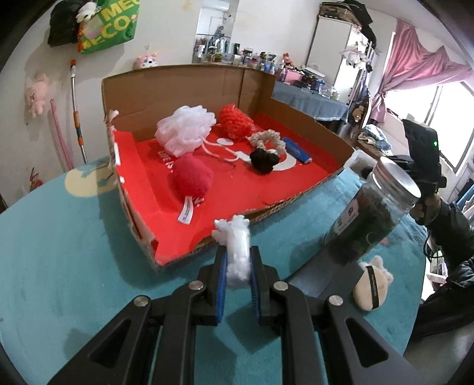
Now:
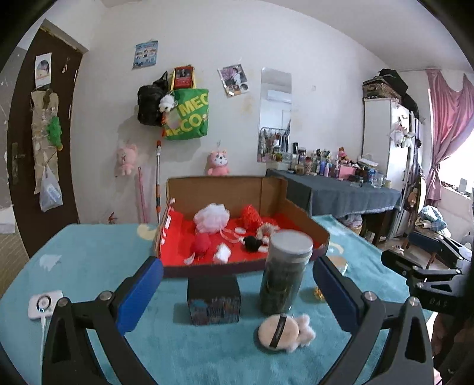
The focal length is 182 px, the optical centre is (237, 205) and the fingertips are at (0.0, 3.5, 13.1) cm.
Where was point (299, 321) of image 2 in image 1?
[377, 266]
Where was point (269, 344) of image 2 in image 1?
[372, 306]
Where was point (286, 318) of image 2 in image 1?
[373, 268]
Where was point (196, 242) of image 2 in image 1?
[185, 174]
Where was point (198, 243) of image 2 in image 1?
[191, 174]
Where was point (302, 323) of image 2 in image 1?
[379, 267]
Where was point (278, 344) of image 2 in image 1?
[379, 302]
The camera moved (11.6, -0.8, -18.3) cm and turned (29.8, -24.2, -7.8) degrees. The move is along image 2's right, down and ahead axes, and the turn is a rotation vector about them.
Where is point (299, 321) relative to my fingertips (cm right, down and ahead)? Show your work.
In image 1: (377, 266)
Lens distortion: too large to triangulate
Estimated depth: about 20.7 cm
Right of the camera: about 8.8 cm
Down from the camera: about 16.4 cm
From the fingertips = (right, down, depth) - fingertips = (8.8, 16.4, 20.7) - (0.0, 3.5, 13.1) = (8.8, 12.9, 7.6) cm
Would closing now pinch that exact spot? no
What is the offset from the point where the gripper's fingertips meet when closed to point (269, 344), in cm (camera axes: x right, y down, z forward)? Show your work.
In image 1: (372, 306)
Lens distortion: too large to triangulate
Estimated depth: about 17.7 cm
Right of the camera: about 4.1 cm
Down from the camera: about 17.5 cm
From the fingertips = (right, down, depth) - fingertips = (4.1, 17.5, 17.7) - (0.0, 3.5, 13.1) = (4.1, 14.0, 4.6) cm
Would closing now pinch that exact spot? no
